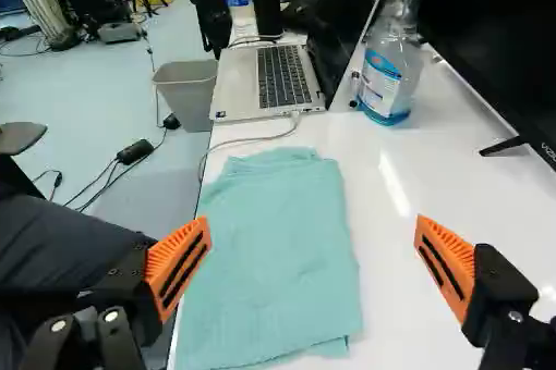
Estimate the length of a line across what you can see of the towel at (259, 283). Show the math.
Actual size ≈ 26.6 cm
Endpoints: (238, 157), (273, 361)
Size in the image = sqrt((273 - 238)^2 + (361 - 157)^2) = 207 px
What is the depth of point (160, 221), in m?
1.26
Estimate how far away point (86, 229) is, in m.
0.56
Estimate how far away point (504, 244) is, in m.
0.31
